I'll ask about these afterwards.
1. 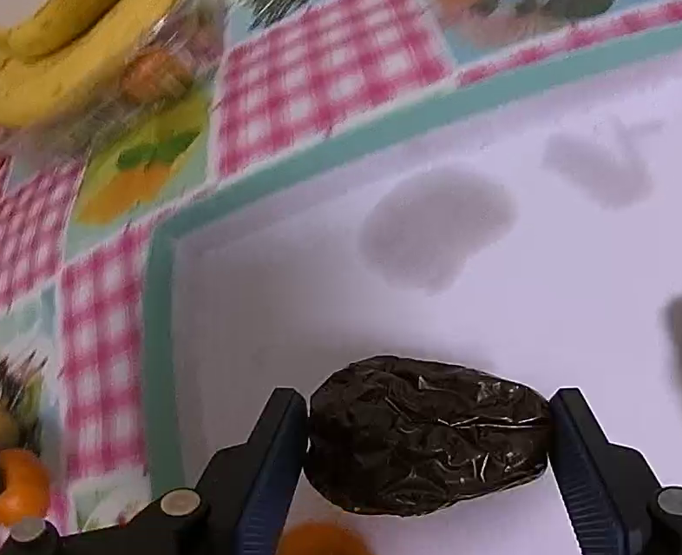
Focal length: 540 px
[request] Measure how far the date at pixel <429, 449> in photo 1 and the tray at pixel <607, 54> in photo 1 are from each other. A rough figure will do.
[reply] about 6 inches
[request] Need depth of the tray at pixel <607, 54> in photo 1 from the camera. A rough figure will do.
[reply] about 7 inches
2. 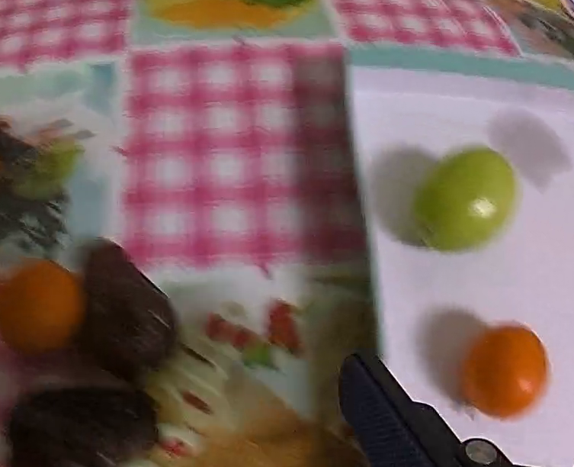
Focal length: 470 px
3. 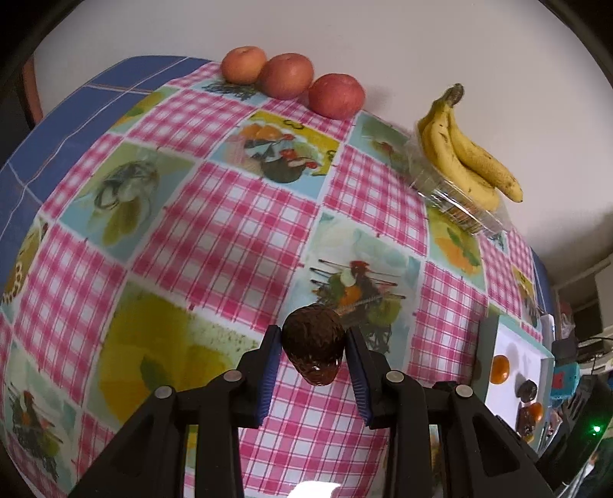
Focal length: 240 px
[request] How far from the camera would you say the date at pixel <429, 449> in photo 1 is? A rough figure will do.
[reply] about 4 inches
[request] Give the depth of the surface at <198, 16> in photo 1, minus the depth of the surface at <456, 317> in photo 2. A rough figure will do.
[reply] 4 inches
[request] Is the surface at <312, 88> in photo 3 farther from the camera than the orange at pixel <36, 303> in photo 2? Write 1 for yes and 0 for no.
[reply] 1
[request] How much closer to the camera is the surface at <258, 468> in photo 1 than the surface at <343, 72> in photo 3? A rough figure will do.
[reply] 7 inches
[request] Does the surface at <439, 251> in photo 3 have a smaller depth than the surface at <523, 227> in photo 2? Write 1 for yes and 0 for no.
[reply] 0
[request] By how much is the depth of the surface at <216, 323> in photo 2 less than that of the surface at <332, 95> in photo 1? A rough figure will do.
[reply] 3 inches
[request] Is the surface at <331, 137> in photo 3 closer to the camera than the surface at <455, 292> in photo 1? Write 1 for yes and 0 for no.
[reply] 0
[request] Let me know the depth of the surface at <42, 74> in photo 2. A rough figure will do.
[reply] about 9 inches
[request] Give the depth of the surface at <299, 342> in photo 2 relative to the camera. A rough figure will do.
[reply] about 7 inches
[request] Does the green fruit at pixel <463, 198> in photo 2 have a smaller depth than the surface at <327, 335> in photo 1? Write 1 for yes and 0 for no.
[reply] 1
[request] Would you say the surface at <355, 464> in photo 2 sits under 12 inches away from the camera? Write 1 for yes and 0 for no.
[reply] 1
